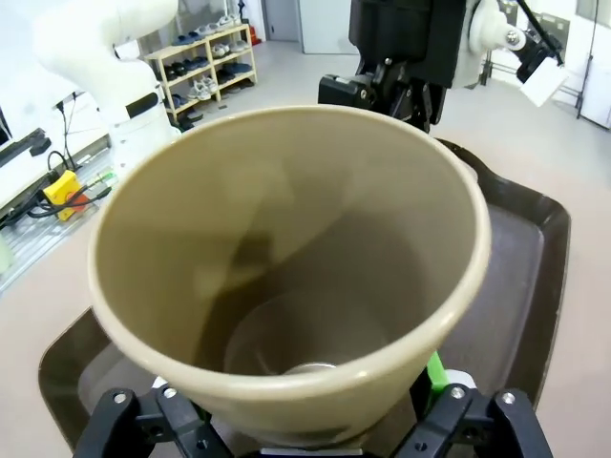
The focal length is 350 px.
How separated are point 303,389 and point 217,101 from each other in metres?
3.243

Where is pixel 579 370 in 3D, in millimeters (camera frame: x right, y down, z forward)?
(194, 96, 181)

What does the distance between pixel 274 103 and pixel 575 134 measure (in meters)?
2.553

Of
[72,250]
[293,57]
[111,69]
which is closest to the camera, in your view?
[72,250]

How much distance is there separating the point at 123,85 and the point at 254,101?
8.414 ft

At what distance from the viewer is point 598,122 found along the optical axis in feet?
7.607

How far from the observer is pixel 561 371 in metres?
0.185

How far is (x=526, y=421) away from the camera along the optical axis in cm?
7.2

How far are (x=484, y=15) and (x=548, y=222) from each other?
21.3cm

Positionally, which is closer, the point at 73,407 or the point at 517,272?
the point at 73,407

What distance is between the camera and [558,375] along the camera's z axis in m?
0.183

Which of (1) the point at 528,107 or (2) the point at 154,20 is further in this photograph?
(1) the point at 528,107

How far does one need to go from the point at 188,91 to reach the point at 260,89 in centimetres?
67.7

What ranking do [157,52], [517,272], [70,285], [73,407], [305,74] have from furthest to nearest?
1. [305,74]
2. [157,52]
3. [70,285]
4. [517,272]
5. [73,407]

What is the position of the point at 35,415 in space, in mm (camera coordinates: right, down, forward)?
(-214, 139, 181)

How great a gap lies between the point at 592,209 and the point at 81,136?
105.2 cm

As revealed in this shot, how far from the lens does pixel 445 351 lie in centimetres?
20.7

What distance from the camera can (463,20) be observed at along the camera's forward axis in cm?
15.3

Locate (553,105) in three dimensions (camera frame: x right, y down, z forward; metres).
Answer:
(2.322, -1.265, 2.560)

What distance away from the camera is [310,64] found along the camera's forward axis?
3.460m

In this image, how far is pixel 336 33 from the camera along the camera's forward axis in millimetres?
3462

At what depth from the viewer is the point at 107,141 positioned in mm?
796

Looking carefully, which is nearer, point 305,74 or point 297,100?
point 297,100
